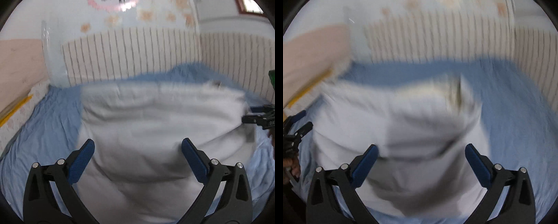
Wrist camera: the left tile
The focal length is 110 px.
Prompt: Does point (143, 61) appear deeper in the image than the blue sheet seen at (48, 124)? Write 1 for yes and 0 for no.
Response: 1

Prompt: Estimate depth: point (122, 71). Tell me briefly.
Response: Roughly 120.4 centimetres.

Prompt: how far between the blue sheet seen at (48, 124) and point (122, 71)
Tell me briefly.
Response: Estimated: 98.2 centimetres.

Prompt: Does point (203, 48) or point (67, 104) sit farther from the camera? Tell me briefly.
Response: Probably point (203, 48).

Prompt: If I'm looking through this camera, how far away is point (129, 37)? Tell me briefly.
Response: Looks like 103.3 centimetres.

Prompt: In this picture, how far from the camera is point (155, 23)? Tell me briefly.
Response: Depth: 98.9 centimetres.

Prompt: So how far away from us is point (62, 88) in this picture? Tell me briefly.
Response: Around 110.8 centimetres.

Prompt: Distance, point (155, 23) to point (143, 61)? Tell me briefly.
Response: Around 56.6 centimetres.

